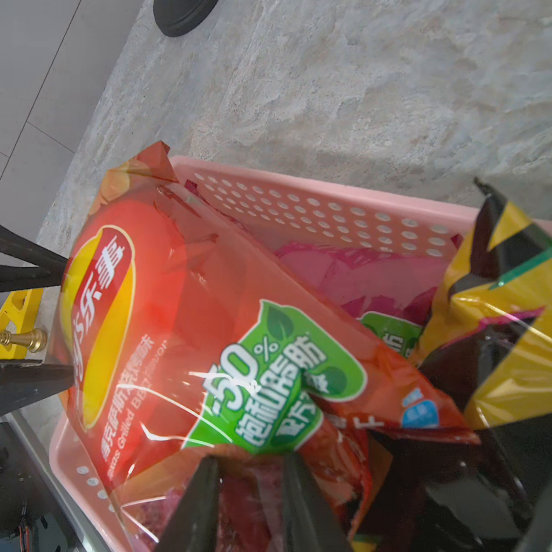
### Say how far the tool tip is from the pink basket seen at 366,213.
about 14 centimetres

